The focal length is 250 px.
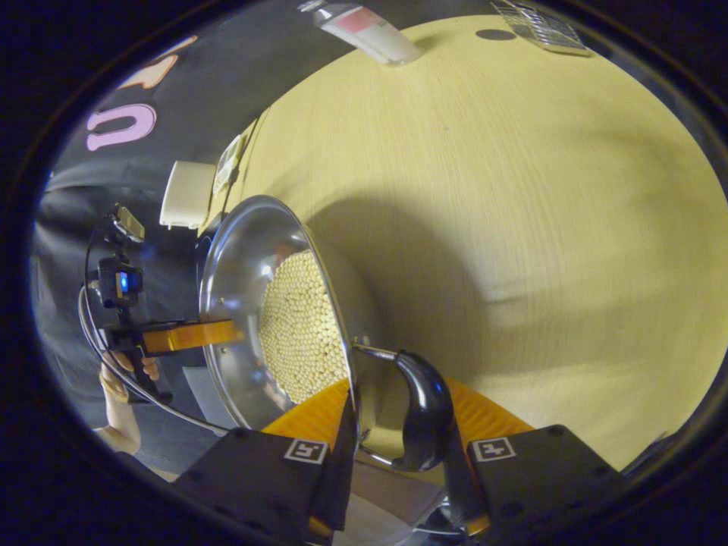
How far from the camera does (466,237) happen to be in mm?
170

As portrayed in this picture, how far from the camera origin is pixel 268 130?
0.414m

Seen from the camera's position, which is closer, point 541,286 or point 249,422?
point 541,286

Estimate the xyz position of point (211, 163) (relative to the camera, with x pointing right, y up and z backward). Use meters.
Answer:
(-0.543, 0.425, -0.638)

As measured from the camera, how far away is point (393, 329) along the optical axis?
21.3 centimetres

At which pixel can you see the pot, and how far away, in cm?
(239, 265), 26.5 cm

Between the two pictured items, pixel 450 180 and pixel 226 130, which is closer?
pixel 450 180

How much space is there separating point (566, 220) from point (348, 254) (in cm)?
20.0

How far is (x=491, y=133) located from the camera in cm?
15.1

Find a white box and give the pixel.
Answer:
[186, 193]

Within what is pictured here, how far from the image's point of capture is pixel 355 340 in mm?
117

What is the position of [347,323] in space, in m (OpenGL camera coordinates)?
(-0.008, -0.028, -0.118)

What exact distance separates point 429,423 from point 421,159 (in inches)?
8.67

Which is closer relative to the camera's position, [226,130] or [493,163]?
[493,163]

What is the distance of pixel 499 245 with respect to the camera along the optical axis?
0.507 ft

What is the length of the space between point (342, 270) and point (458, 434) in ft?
0.359

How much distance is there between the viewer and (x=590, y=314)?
109mm

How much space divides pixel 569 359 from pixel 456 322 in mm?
97

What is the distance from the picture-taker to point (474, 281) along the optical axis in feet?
0.547

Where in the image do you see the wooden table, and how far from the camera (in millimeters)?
(531,227), 139 millimeters
